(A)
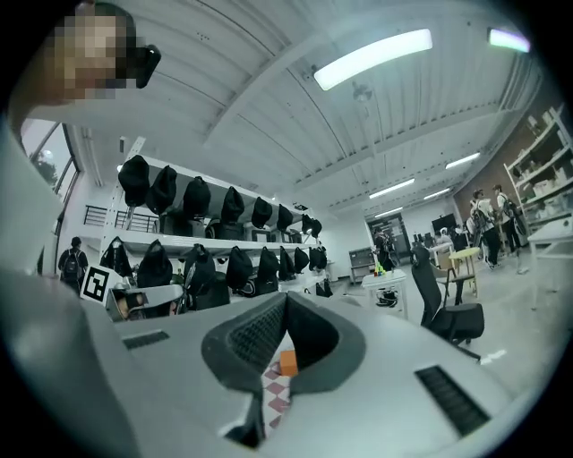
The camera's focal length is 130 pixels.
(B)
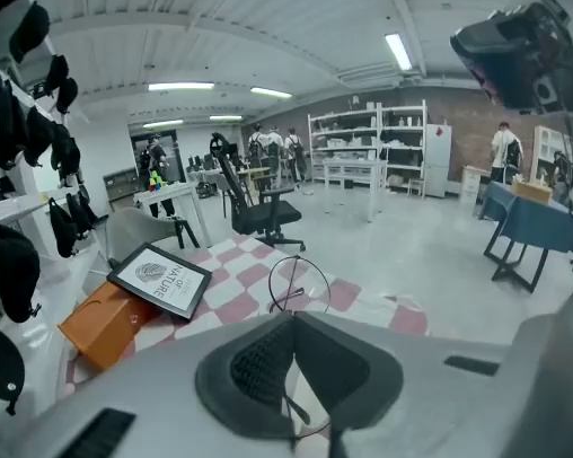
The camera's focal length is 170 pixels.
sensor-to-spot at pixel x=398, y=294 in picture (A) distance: 2.16 m
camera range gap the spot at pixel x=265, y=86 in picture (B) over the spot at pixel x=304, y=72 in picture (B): 0.62 m
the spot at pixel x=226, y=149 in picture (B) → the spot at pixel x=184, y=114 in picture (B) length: 5.02 m
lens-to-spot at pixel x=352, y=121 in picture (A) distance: 1.46 m
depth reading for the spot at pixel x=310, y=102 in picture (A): 1.21 m
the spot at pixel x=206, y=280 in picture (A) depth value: 0.55 m
